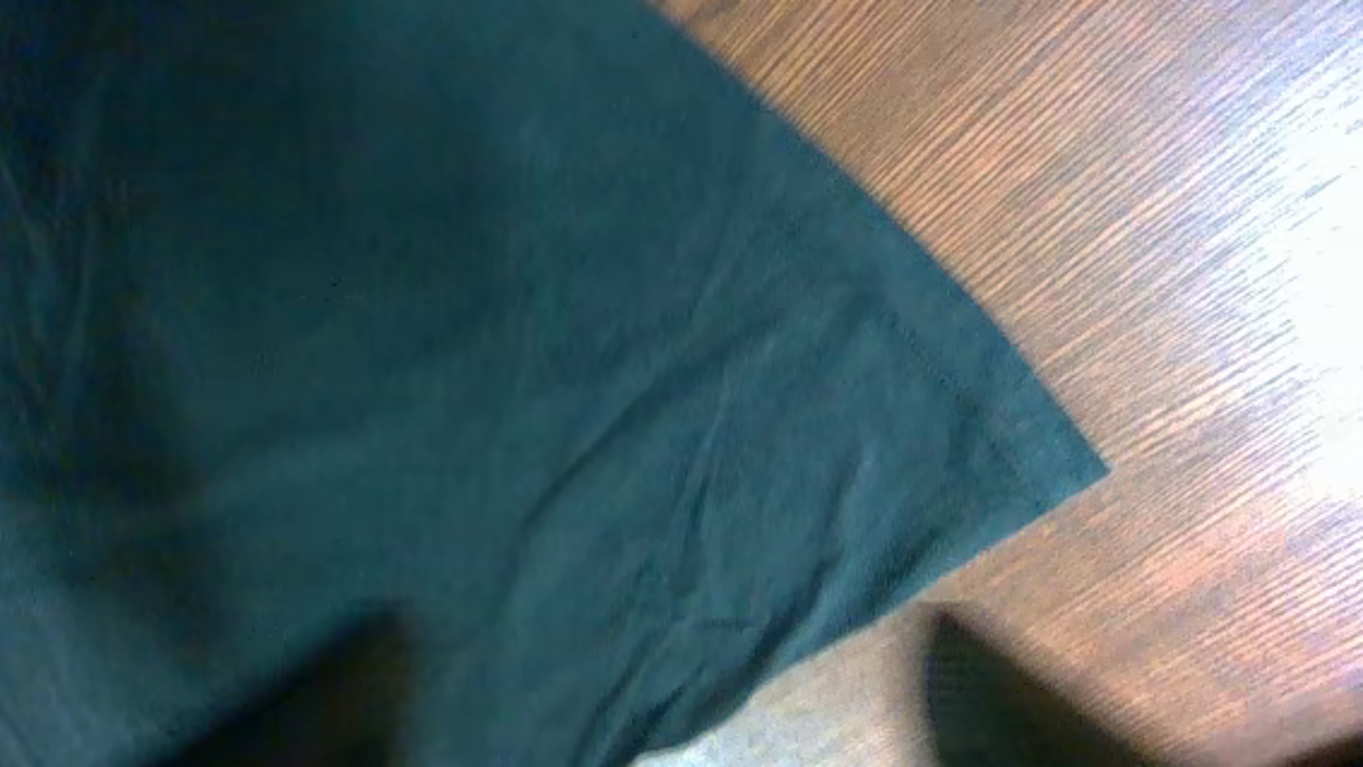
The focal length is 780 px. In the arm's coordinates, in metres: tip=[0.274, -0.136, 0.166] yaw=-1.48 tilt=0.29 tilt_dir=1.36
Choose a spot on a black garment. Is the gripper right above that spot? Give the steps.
Black garment: at (417, 318)
Where the gripper would land: (816, 282)
Gap right in the image ≈ -0.154 m
Gap up in the image ≈ -0.026 m
Image right, in the arm's axes = (cos(yaw), sin(yaw)) = (cos(-1.48), sin(-1.48)) = (0.091, -0.996)
Image up, in the arm's axes = (-sin(yaw), cos(yaw)) = (0.996, 0.091)
Move = gap right * image right + gap up * image up = -0.154 * (0.091, -0.996) + (-0.026) * (0.996, 0.091) = (-0.040, 0.151) m
New position = tip + move = (0.274, -0.136) + (-0.040, 0.151) = (0.234, 0.015) m
Length of the move = sqrt((-0.040)^2 + 0.151^2) = 0.156 m
Lined up (within 0.02 m)? 0.156 >= 0.02, so no
